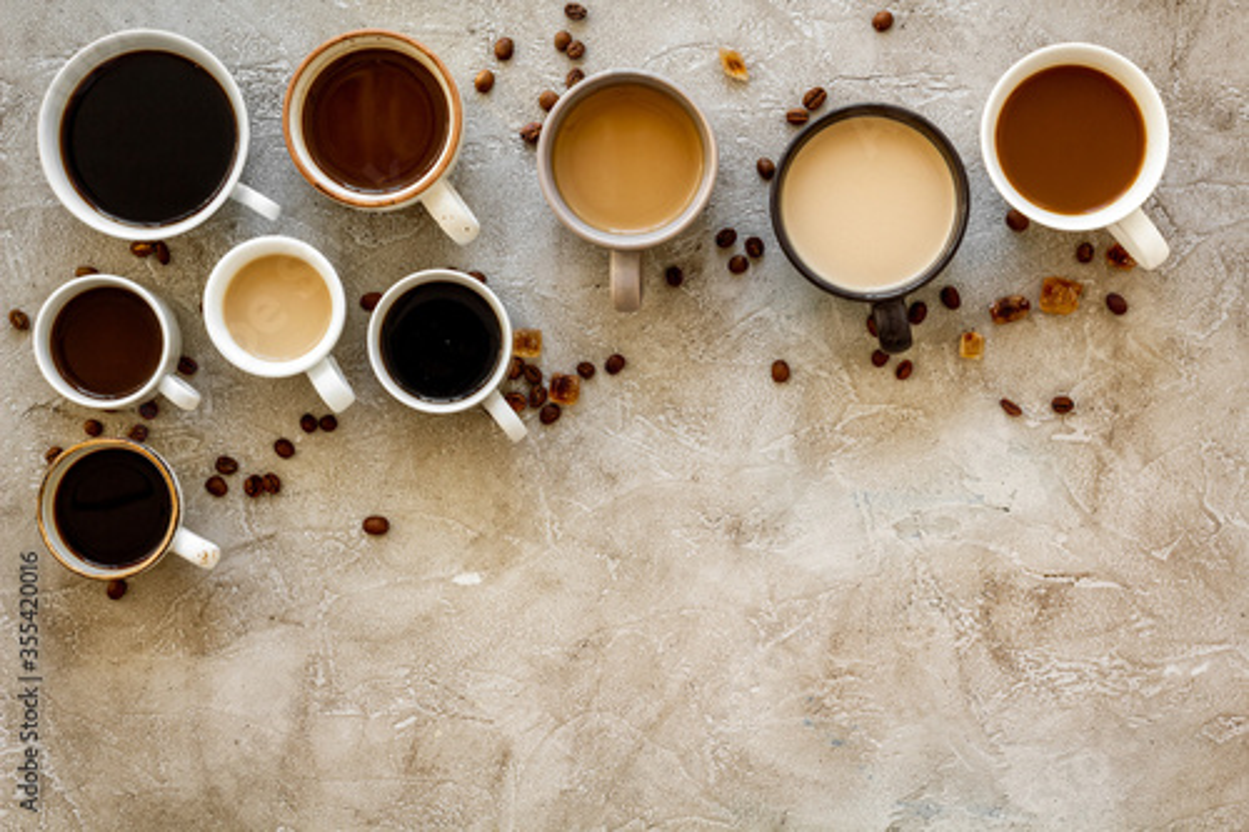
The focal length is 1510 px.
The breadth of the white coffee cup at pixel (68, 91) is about 4 in.
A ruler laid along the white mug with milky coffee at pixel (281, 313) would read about 4 in.
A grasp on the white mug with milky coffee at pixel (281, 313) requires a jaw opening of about 3 in.
